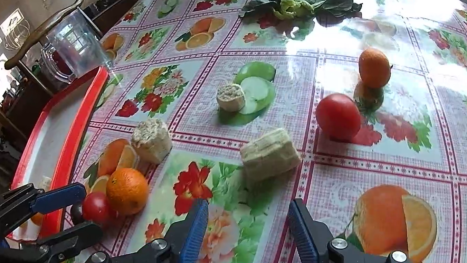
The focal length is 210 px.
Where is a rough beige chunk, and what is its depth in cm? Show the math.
Pixel: (271, 155)
Opposite edges: (244, 167), (292, 144)
Apparent size = sqrt((292 - 244)^2 + (167 - 144)^2) = 53 px
True size ≈ 3.3 cm
Distance = focal length * true size / apparent size = 210 * 3.3 / 53 = 13.1 cm
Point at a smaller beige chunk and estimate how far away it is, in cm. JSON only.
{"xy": [152, 142], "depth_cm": 15.5}
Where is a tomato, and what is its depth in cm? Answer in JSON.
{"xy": [338, 115], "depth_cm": 13.0}
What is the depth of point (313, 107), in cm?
16.8
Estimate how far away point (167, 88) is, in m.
0.23
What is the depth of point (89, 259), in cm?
5.9
